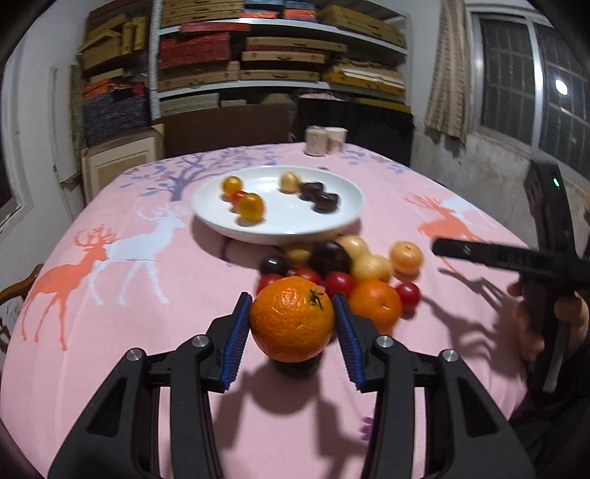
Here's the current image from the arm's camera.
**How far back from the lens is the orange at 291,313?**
around 0.101 m

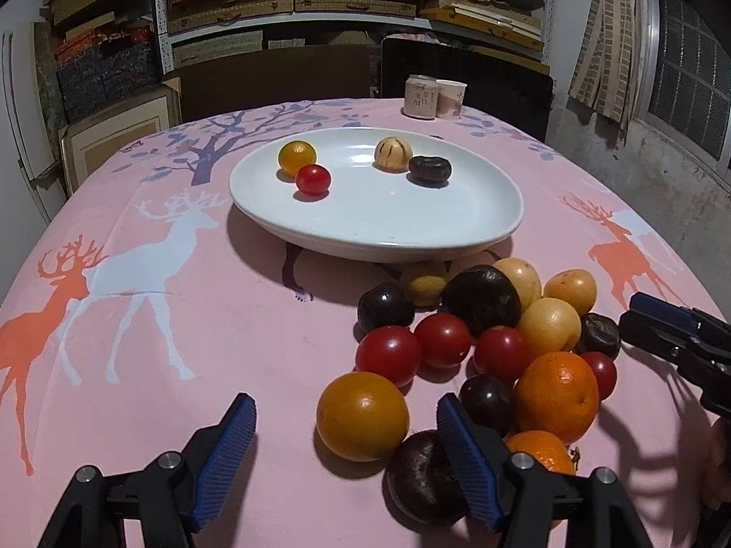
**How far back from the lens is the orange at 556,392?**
around 0.111 m

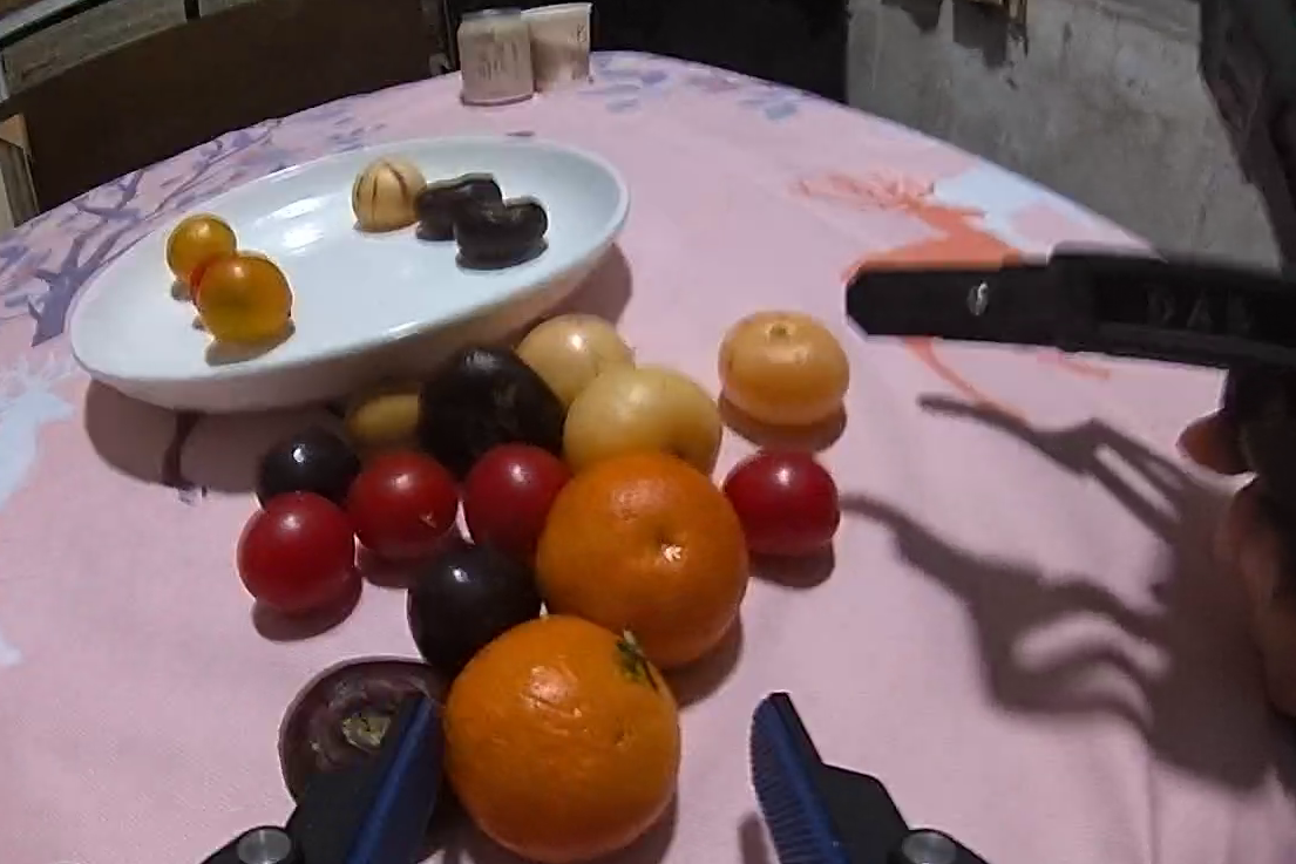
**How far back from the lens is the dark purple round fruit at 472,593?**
around 0.151 m

